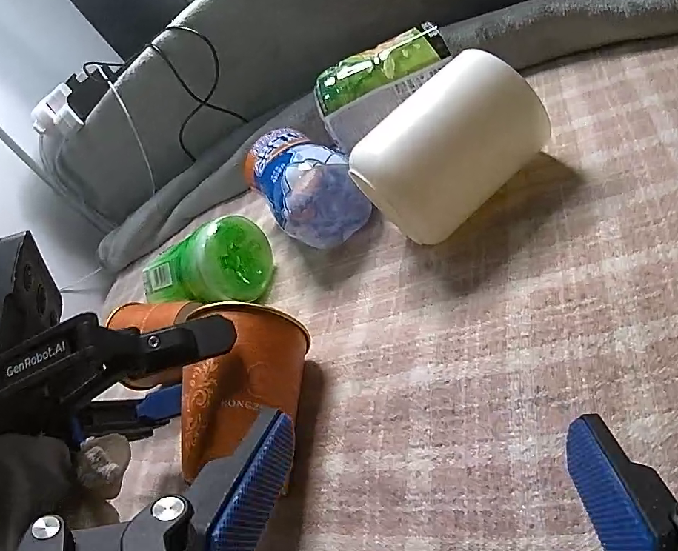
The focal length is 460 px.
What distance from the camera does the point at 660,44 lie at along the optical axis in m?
0.235

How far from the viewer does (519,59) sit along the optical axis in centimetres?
30.0

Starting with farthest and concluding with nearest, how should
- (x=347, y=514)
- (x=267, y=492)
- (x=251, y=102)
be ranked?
(x=251, y=102)
(x=347, y=514)
(x=267, y=492)

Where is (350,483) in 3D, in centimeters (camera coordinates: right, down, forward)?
(0.2, 9.4, 19.2)

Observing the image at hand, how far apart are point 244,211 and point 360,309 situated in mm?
243

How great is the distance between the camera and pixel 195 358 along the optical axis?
0.625ft

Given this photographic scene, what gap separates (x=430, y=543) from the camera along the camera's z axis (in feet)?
0.498

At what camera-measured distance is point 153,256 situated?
57.3cm

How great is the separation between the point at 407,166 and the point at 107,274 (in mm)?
644

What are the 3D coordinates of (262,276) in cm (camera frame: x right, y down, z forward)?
(-5.6, 0.0, 33.3)

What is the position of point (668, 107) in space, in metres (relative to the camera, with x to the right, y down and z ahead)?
(0.185, -0.104, 0.202)

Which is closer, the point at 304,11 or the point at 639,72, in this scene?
the point at 639,72

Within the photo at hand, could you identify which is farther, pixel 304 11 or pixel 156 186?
pixel 156 186

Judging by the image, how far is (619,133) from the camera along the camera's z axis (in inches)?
8.45

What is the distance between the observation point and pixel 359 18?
358 mm

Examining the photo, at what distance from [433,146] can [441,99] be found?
0.090 feet

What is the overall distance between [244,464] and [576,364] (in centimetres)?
13.1

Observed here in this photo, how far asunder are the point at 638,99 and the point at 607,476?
24.4 centimetres

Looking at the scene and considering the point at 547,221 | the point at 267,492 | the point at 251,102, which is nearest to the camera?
the point at 267,492

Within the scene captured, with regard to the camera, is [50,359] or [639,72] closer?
[50,359]

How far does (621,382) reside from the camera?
14.1 cm

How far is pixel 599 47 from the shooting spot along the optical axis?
0.273 metres

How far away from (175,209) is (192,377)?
0.380 metres
